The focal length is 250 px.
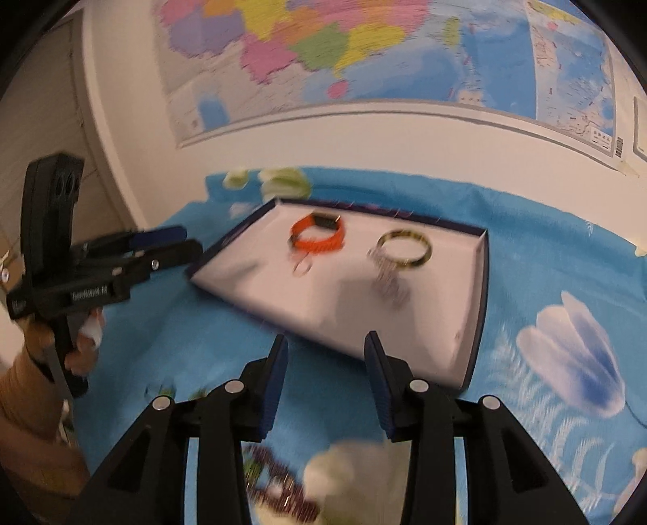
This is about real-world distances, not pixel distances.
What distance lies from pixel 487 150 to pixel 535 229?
0.123 meters

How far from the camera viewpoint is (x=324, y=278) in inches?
9.93

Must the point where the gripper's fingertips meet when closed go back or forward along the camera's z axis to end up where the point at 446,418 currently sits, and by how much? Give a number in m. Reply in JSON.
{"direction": "back", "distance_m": 0.071}

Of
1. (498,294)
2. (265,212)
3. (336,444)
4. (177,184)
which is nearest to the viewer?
(336,444)

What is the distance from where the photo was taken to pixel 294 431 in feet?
0.485

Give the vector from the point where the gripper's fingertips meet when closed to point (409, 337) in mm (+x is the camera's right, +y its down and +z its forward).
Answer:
(67, 10, 58)

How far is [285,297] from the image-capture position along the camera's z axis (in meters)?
0.244

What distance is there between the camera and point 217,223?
0.400 m

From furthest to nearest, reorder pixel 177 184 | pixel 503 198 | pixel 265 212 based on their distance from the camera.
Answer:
pixel 177 184 > pixel 265 212 > pixel 503 198

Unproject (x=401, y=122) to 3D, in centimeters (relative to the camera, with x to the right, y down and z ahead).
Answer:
(10.5, -21.4, 27.8)

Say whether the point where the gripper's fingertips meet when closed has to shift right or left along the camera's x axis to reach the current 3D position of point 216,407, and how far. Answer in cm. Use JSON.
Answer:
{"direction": "left", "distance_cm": 3.4}

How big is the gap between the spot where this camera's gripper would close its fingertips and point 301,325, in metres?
0.089

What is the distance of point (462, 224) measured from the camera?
23.8cm

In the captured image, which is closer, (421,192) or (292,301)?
(292,301)

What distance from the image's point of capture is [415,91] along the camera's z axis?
9.29 inches

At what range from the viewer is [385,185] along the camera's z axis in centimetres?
33.4

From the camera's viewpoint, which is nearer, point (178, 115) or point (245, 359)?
point (245, 359)

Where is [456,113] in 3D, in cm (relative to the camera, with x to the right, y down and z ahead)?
(16.7, -21.1, 22.9)

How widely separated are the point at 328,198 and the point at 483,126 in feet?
0.871

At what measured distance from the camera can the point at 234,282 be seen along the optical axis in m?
0.273

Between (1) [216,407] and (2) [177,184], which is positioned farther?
(2) [177,184]

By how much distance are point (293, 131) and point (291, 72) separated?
111mm

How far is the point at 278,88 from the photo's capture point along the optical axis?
317 mm

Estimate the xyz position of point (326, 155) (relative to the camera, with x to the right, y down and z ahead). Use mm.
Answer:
(2, -205, 372)

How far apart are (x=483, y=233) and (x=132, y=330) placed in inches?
17.11

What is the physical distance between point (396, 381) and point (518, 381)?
0.457ft

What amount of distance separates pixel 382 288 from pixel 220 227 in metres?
0.294
